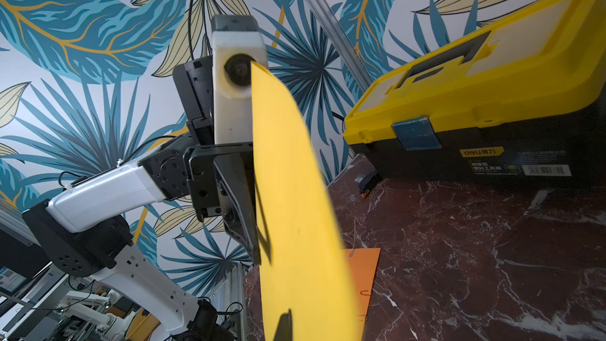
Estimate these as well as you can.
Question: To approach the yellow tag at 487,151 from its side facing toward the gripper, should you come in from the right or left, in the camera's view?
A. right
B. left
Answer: B

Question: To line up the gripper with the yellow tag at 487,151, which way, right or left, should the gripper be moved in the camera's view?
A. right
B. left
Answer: A

